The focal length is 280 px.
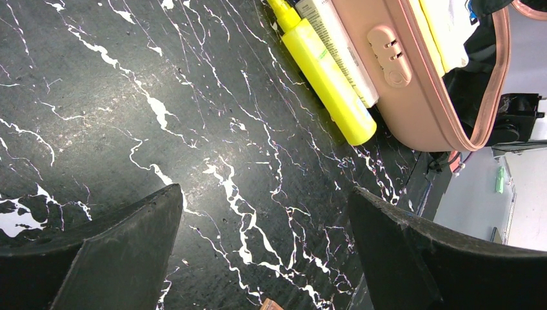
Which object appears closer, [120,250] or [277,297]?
[120,250]

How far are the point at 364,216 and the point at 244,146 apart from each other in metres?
0.182

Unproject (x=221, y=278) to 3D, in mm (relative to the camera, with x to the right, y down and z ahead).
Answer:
(-45, 115, 266)

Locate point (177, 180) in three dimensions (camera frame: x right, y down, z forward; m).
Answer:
(-0.080, 0.020, 0.245)

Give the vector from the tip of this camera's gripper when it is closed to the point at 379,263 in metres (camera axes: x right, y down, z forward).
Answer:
(0.046, 0.023, -0.041)

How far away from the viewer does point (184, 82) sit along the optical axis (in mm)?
254

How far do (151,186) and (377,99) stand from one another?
309 mm

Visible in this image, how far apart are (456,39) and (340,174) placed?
25.9cm

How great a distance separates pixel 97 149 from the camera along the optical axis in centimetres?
20.9

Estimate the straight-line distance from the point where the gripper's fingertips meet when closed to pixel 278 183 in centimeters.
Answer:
16.6

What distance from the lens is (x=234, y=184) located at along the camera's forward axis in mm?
280

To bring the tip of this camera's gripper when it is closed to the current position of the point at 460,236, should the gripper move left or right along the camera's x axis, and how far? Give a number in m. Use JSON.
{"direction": "right", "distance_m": 0.059}

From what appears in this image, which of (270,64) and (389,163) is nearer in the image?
(270,64)

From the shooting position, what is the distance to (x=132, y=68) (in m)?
0.227

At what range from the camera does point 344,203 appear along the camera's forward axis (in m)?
0.384

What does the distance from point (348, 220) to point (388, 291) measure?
297 mm

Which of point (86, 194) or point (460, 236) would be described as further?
point (86, 194)

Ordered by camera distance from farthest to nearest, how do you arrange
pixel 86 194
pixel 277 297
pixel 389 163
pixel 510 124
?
pixel 510 124
pixel 389 163
pixel 277 297
pixel 86 194

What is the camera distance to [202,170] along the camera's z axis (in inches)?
10.23

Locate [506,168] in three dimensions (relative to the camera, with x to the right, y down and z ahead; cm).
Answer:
(79.0, 3.5, 91.3)

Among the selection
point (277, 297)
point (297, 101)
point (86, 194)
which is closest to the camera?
point (86, 194)

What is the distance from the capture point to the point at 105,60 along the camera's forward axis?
0.216 m

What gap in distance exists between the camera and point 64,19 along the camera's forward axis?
20.1 cm

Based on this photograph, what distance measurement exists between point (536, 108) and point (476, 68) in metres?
0.120

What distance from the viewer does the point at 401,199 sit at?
48.1cm

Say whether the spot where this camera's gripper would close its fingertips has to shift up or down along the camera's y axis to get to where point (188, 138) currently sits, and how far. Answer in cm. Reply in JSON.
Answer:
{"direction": "up", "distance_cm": 3.5}

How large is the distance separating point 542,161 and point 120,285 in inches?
57.10
